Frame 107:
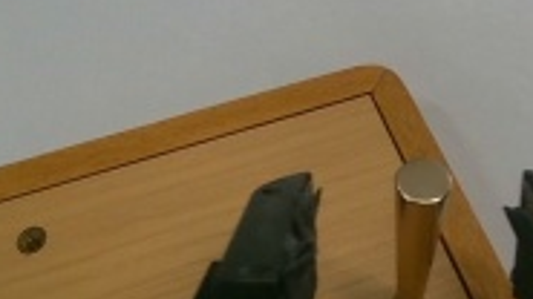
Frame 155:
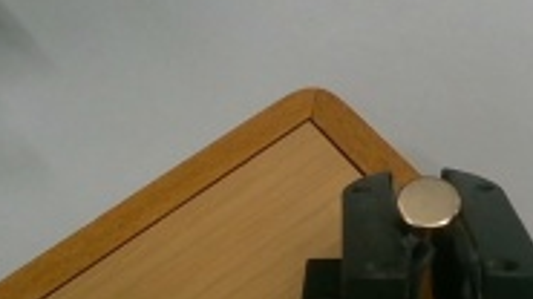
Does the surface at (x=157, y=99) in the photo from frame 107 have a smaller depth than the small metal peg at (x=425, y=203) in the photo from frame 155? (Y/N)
N
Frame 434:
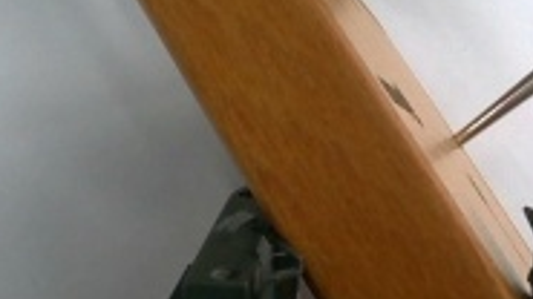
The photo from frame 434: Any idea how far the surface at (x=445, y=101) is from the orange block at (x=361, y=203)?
0.199m
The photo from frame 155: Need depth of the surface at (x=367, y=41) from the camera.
0.193m
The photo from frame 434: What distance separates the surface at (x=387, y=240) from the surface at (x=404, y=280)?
0.006m
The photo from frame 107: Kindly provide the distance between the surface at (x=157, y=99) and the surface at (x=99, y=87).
0.017m
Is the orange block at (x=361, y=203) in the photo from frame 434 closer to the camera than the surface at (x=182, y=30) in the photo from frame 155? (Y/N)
Y
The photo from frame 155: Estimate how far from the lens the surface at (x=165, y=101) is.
0.190m
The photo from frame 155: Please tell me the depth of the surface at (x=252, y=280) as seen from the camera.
0.099m
